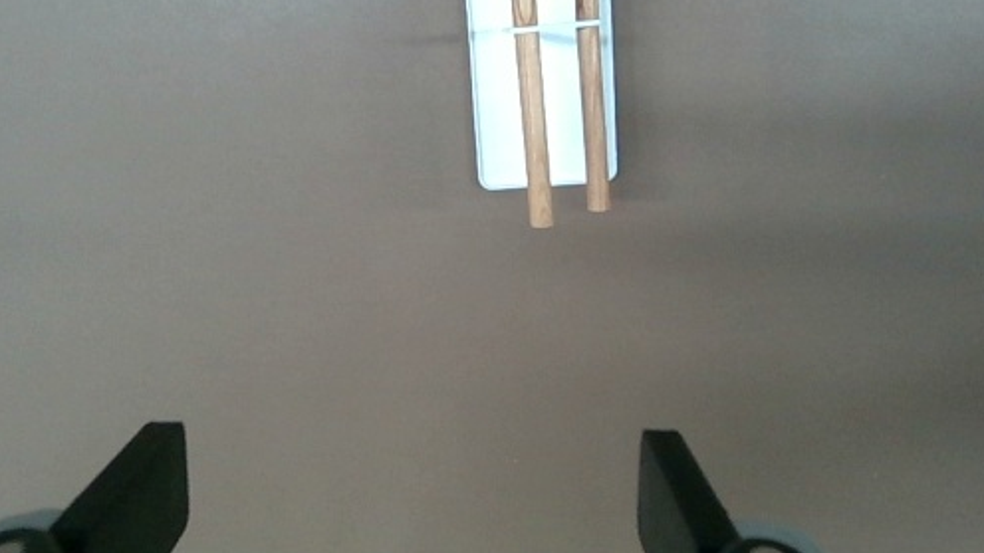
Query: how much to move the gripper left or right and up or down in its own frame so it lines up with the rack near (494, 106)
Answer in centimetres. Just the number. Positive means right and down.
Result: (3.4, -8.3)
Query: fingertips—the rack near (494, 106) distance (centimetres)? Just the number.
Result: 42.4
